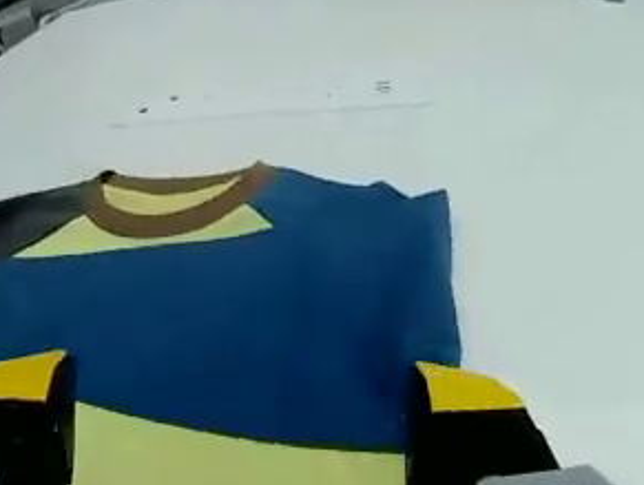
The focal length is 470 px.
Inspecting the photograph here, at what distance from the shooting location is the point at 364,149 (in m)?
0.331

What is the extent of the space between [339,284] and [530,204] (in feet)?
0.430

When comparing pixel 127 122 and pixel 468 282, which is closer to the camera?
pixel 468 282

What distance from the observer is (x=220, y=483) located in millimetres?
168

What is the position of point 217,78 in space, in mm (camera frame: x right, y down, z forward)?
(-106, -169, 455)

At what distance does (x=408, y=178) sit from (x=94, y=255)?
20.6cm

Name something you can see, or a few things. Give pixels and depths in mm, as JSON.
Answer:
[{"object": "blue sleeve", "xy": [226, 308], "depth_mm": 231}]

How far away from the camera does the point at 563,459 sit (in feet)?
0.525

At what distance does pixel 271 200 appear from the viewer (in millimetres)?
289

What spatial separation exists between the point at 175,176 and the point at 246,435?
0.688ft

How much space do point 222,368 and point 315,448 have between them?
57 millimetres

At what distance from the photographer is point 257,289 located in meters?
0.239

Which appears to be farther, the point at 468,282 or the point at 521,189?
the point at 521,189

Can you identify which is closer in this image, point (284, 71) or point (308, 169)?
point (308, 169)

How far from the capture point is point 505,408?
9.2 centimetres

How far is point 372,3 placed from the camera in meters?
0.596

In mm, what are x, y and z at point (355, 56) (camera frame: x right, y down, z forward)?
(39, -190, 458)

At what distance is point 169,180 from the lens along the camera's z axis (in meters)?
0.319
